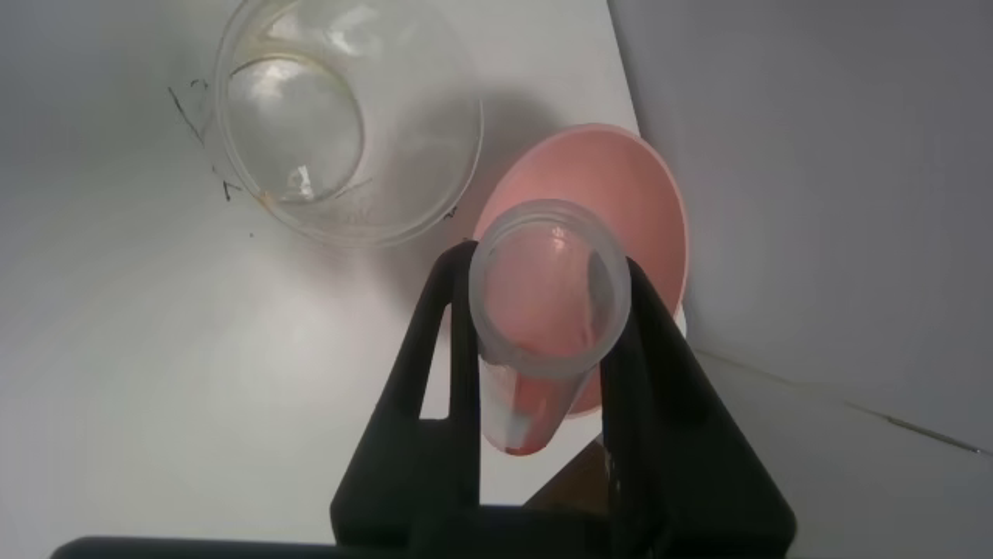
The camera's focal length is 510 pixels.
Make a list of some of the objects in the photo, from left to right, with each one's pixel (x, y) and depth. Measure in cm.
- clear glass bowl: [354, 123], 24.5 cm
- pink bowl: [607, 170], 27.9 cm

